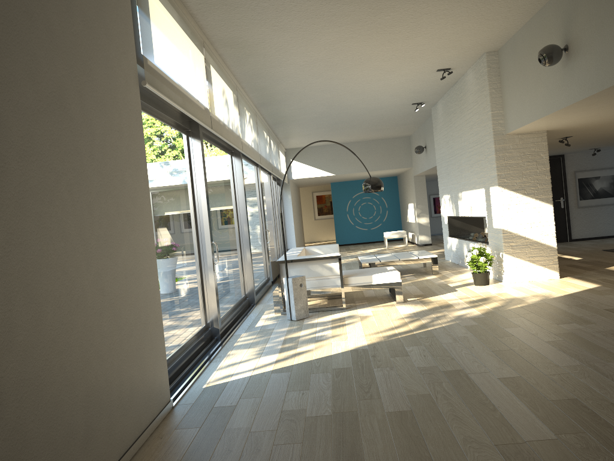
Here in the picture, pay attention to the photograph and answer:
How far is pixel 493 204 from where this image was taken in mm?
7245

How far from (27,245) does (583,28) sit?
15.7 feet

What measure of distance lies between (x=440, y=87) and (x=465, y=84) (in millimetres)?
844

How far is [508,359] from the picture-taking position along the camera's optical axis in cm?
375

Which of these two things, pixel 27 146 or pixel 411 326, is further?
pixel 411 326

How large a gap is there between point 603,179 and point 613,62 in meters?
8.60

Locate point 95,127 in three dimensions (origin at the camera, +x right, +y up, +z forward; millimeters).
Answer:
(-1061, 482, 2669)

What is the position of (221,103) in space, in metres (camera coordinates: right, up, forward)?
(-0.96, 1.35, 6.00)

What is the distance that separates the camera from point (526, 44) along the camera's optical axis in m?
6.01

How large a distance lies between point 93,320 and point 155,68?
6.39ft

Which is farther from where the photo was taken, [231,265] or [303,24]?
[231,265]

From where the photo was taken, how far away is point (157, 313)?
10.9 ft

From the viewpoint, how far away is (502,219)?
700cm

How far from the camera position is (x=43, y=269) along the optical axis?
207 centimetres

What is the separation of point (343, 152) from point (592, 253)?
7184mm

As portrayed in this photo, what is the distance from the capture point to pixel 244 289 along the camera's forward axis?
7.22m

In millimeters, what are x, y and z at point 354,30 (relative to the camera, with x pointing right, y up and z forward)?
(507, 2049, 5658)

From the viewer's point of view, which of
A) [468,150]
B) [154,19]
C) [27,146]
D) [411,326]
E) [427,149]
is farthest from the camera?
[427,149]

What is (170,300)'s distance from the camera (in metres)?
4.30

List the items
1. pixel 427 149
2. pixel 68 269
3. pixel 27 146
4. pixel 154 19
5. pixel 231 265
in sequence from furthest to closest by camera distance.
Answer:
1. pixel 427 149
2. pixel 231 265
3. pixel 154 19
4. pixel 68 269
5. pixel 27 146

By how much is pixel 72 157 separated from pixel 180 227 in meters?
2.41

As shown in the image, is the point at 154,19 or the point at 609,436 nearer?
the point at 609,436

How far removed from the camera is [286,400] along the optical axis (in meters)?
3.35
